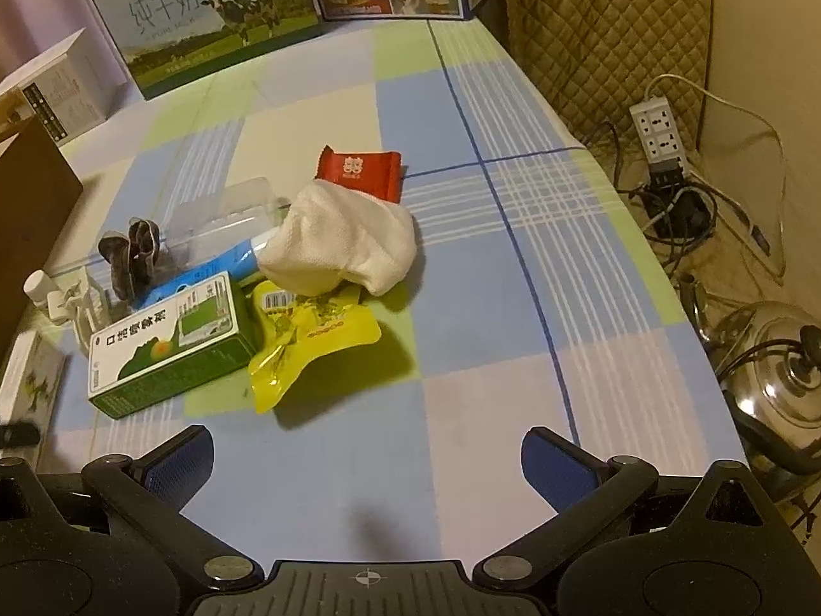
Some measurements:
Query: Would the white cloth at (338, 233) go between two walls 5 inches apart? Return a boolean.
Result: True
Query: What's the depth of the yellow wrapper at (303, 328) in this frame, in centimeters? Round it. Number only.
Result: 27
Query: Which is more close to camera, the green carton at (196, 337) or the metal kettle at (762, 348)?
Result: green carton
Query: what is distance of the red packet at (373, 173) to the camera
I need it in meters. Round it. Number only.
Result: 0.35
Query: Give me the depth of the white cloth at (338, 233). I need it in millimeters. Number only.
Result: 268
